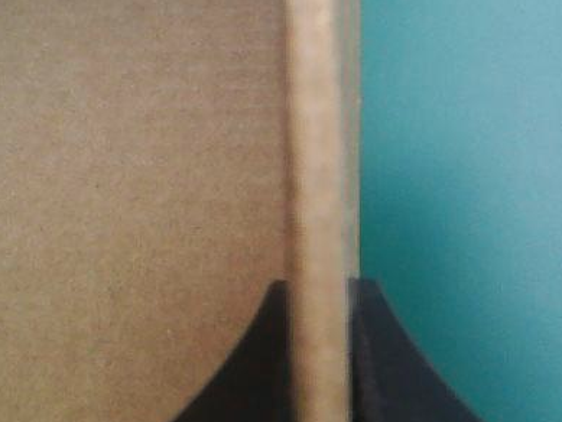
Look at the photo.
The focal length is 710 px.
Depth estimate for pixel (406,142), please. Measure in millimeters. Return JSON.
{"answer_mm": 317}
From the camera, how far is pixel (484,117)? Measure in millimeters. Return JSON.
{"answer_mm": 308}
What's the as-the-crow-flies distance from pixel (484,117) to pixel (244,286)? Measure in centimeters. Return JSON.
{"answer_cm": 18.2}
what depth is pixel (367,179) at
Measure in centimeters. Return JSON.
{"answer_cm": 32.0}
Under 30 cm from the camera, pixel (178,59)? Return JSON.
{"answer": true}
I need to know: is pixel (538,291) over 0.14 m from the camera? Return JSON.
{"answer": true}
